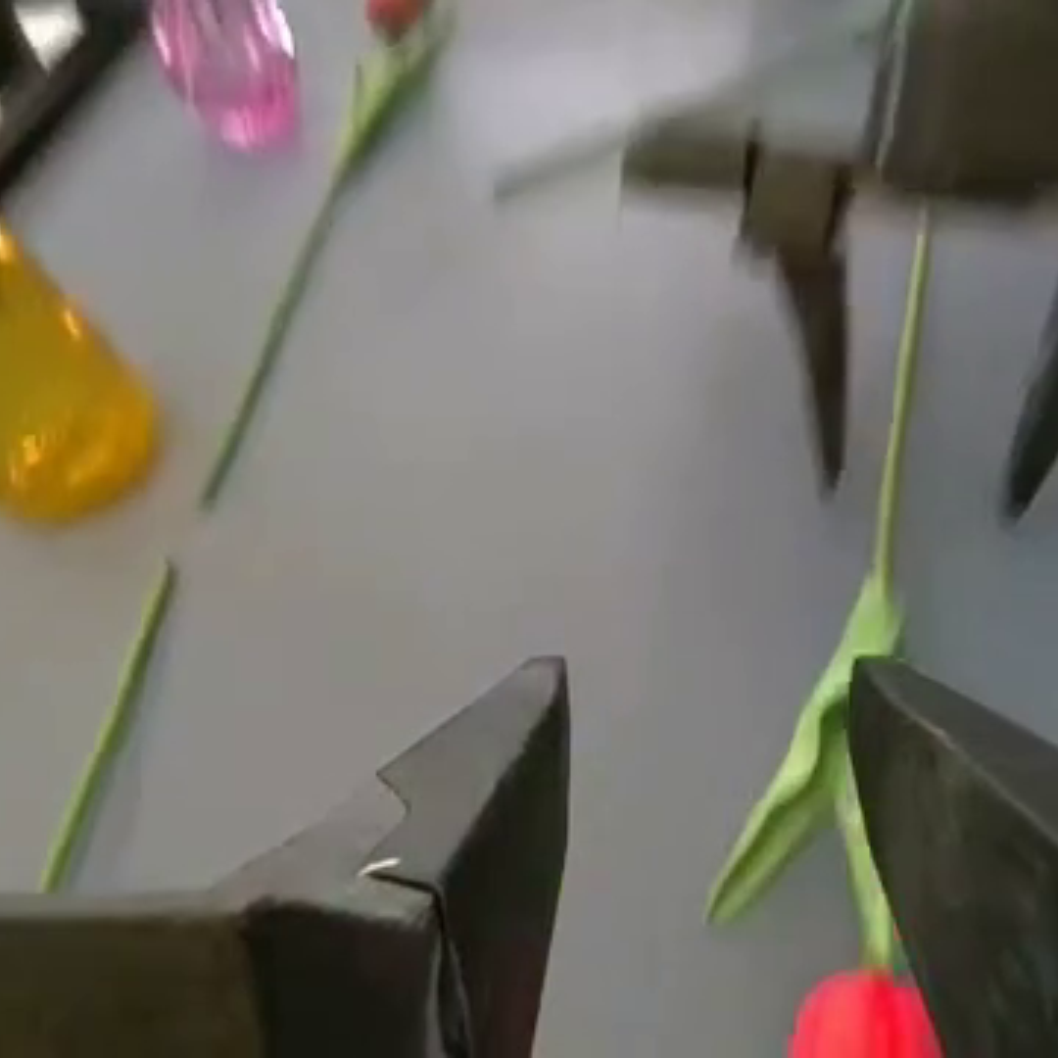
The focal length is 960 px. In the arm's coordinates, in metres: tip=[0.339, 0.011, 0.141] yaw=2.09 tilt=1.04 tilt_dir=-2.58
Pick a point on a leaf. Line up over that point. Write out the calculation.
Leaf: at (792, 809)
Where the gripper would land: (710, 1013)
Offset right in the image ≈ 0.024 m
Offset up in the image ≈ 0.048 m
Image right, in the arm's axes = (cos(yaw), sin(yaw)) = (cos(2.09), sin(2.09)) = (-0.496, 0.868)
Image up, in the arm's axes = (-sin(yaw), cos(yaw)) = (-0.868, -0.496)
Move = offset right × image right + offset up × image up = 0.024 × (-0.496, 0.868) + 0.048 × (-0.868, -0.496) = (-0.054, -0.003) m
Goal = tip + move = (0.339, 0.011) + (-0.054, -0.003) = (0.285, 0.008) m
Length of the move = √((-0.054)² + (-0.003)²) = 0.054 m
Already lined up (within 0.02 m)? 0.054 ≥ 0.02, so no
